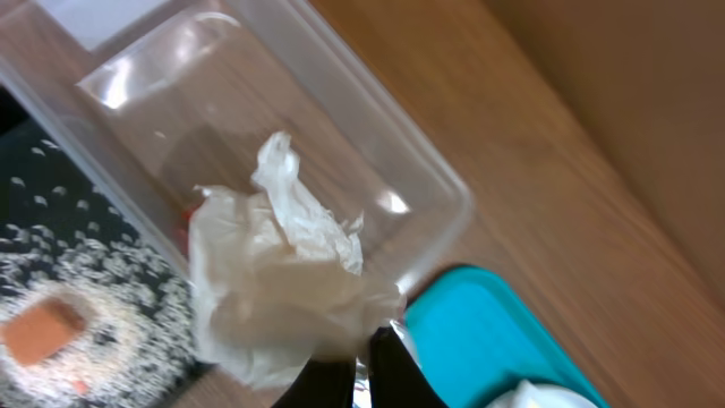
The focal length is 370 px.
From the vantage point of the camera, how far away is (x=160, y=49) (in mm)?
337

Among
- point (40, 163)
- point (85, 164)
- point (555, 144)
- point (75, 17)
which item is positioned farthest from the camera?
point (555, 144)

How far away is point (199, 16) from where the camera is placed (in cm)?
34.8

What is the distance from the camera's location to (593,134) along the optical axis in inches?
16.17

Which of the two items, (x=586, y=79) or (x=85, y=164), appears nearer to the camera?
(x=85, y=164)

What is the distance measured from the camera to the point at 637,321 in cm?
39.7

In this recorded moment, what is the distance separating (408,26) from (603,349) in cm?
39.9

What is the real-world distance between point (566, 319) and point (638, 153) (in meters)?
0.189

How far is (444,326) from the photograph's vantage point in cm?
35.4

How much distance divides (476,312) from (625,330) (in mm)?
177

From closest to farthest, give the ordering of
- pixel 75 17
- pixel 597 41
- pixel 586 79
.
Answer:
1. pixel 75 17
2. pixel 597 41
3. pixel 586 79

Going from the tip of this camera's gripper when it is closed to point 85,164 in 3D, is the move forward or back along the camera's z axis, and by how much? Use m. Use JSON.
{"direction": "forward", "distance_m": 0.133}

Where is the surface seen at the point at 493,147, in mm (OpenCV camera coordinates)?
(137, -61, 389)

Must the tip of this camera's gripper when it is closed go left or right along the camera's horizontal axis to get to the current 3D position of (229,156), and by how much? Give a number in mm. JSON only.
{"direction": "left", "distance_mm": 122}

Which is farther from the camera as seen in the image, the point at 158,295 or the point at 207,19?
the point at 207,19

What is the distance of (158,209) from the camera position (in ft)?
1.031

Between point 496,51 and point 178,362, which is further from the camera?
point 496,51

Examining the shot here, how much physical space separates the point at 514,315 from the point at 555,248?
8.6 cm

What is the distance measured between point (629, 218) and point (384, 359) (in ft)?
1.476

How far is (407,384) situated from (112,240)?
13.12 inches

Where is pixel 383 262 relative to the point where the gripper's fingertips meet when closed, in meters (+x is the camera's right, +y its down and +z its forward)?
(0.020, 0.021, 0.258)

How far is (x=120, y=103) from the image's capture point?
32.6cm

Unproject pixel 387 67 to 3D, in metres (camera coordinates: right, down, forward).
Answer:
(0.025, -0.142, 0.379)

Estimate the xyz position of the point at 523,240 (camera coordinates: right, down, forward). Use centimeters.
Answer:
(16.7, 3.7, 38.3)

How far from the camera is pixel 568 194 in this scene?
39.9 cm

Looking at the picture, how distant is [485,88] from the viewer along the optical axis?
0.396 meters

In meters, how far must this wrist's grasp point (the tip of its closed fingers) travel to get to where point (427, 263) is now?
0.169
